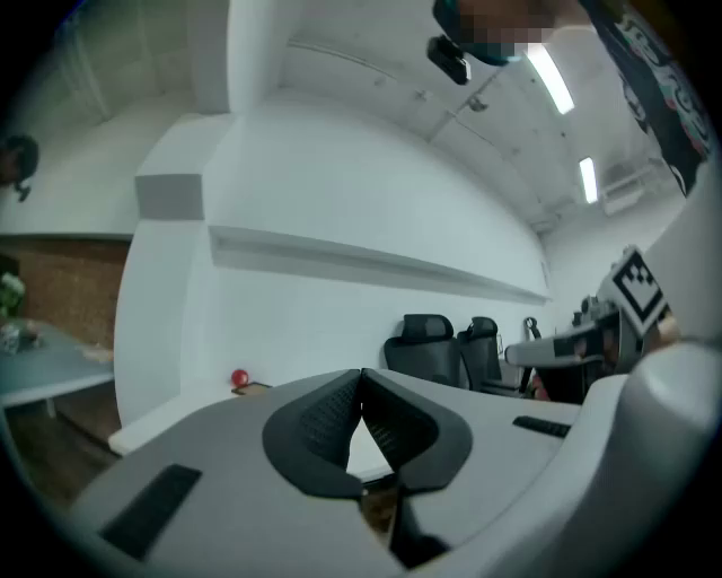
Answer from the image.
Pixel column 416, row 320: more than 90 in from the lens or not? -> No.
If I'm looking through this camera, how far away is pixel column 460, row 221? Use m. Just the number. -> 1.409
